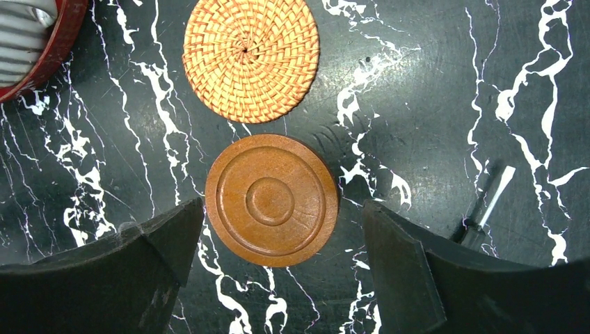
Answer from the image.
Input: Give the depth of the woven coaster at (x=250, y=56) relative to the camera. Measure in centimetres. Roughly is fine. Answer in a sentence.
Output: It's roughly 23 cm from the lens.
Input: fingertips to the brown wood coaster at (x=271, y=195) under 4 cm? Return a boolean.
Output: false
Input: The woven coaster at (x=250, y=56) is to the right of the end effector, true? Return a boolean.
Output: false
